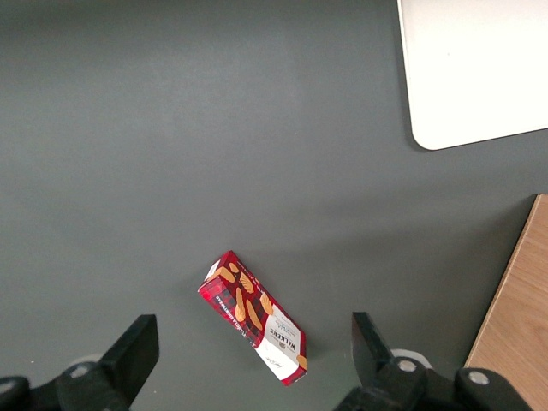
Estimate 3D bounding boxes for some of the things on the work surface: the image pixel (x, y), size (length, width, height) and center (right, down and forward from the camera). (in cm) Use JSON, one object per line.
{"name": "red cookie box", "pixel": [229, 287], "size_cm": [22.0, 5.2, 10.8], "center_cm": [-2.5, 17.6, 53.8]}

